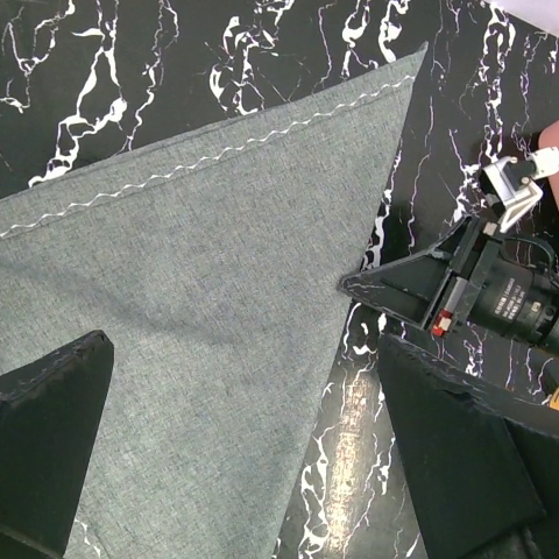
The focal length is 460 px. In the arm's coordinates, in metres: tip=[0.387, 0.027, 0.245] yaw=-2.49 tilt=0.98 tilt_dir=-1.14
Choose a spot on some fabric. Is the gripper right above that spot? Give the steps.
Fabric: pixel (203, 245)
Going straight down, the gripper lands at: (160, 328)
Gap right in the image ≈ 0.034 m
Gap up in the image ≈ 0.070 m
Image right, in the arm's axes = (cos(yaw), sin(yaw)) = (cos(-2.49), sin(-2.49)) = (-0.795, -0.606)
Image up, in the arm's axes = (-sin(yaw), cos(yaw)) = (0.606, -0.795)
Move = gap right * image right + gap up * image up = 0.034 * (-0.795, -0.606) + 0.070 * (0.606, -0.795) = (0.015, -0.076) m
Target = tip + move = (0.387, 0.027) + (0.015, -0.076) = (0.402, -0.049) m
Length of the move = sqrt(0.015^2 + (-0.076)^2) = 0.077 m
Lined up (within 0.02 m)? 0.077 >= 0.02, so no
